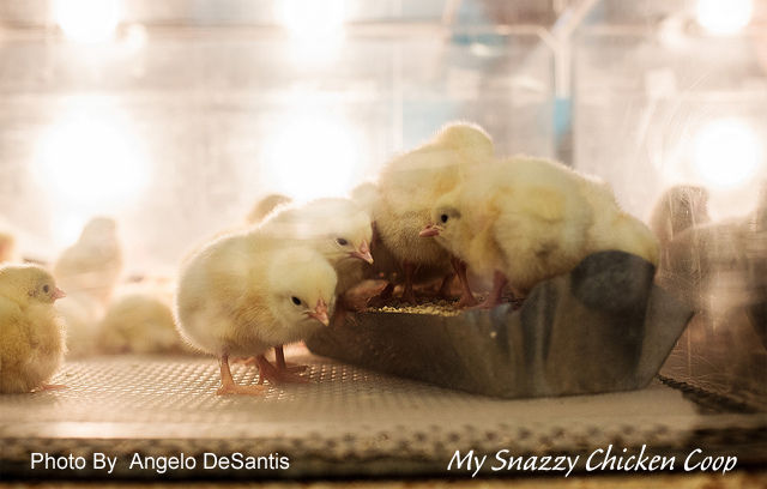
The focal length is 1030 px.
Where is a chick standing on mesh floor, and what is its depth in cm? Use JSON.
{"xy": [253, 301], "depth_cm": 52.6}
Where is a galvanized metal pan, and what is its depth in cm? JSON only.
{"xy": [530, 338], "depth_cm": 48.3}
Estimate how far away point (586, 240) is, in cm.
49.2
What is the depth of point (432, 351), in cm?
52.3
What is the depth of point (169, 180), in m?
0.77
